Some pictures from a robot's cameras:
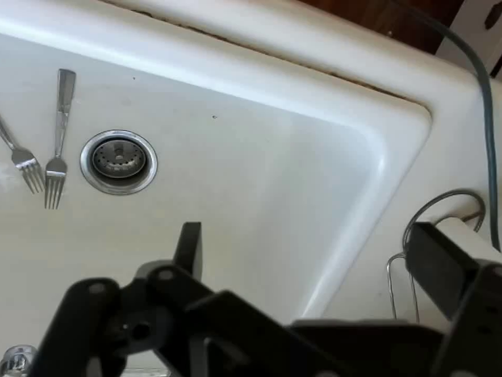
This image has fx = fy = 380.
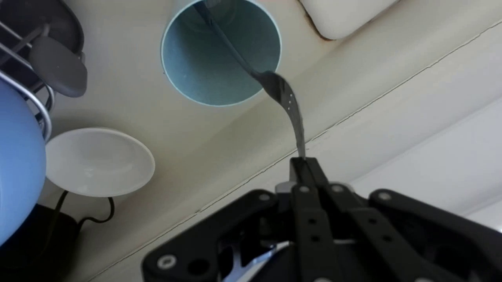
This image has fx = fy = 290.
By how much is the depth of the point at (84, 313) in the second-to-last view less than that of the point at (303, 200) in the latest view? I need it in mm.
22 millimetres

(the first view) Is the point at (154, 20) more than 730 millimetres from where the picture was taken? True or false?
false

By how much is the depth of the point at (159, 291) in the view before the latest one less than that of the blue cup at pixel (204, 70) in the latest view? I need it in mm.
158 millimetres

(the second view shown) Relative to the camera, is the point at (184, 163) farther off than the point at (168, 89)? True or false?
true

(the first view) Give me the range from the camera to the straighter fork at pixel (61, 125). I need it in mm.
524 millimetres

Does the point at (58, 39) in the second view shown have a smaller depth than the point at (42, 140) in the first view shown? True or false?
true

